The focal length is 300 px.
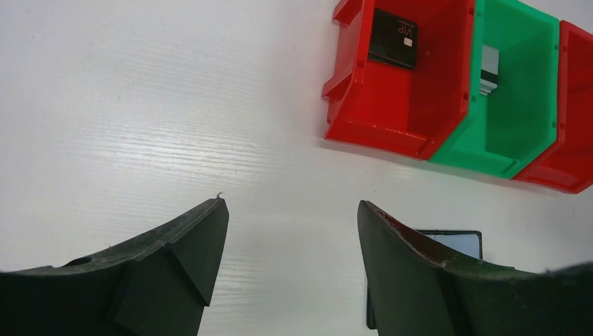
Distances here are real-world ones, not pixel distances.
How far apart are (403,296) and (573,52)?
453 millimetres

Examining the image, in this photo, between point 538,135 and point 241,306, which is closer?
point 241,306

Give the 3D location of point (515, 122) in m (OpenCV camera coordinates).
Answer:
(0.255, -0.058, 0.357)

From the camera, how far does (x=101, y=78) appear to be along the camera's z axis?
0.848ft

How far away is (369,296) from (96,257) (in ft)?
0.965

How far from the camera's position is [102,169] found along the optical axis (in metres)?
0.254

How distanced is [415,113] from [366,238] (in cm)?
25.5

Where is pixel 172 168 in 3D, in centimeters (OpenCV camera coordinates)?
(-11.5, -0.3, 27.1)

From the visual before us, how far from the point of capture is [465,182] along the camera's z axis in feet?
1.228

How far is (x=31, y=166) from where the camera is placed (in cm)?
23.8

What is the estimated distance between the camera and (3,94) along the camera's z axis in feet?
0.775

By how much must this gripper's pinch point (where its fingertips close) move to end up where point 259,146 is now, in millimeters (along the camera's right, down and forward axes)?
(-36, -41, 148)

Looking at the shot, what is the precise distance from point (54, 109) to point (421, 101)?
348 mm

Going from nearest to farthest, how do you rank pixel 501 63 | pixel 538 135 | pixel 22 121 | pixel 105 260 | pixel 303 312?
pixel 105 260 → pixel 22 121 → pixel 303 312 → pixel 538 135 → pixel 501 63

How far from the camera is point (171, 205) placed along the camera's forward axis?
0.269m

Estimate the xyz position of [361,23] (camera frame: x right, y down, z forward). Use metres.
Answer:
(0.051, -0.125, 0.255)

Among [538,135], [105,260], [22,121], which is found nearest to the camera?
[105,260]

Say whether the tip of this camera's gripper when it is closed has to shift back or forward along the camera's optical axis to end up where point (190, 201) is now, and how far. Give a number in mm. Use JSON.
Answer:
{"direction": "forward", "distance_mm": 124}

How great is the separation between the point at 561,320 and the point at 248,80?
11.63 inches

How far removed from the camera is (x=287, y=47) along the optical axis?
0.314 meters

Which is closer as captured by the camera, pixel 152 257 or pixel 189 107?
pixel 152 257

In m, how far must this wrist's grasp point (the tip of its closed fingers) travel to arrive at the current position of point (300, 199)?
0.157

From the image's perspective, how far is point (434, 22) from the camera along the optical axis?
335 millimetres

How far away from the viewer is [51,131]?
0.244 m

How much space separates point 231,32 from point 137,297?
28.3 cm

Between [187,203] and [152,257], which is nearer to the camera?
[152,257]

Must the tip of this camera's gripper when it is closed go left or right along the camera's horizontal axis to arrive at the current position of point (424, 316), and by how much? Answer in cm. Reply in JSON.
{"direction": "right", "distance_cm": 3.2}
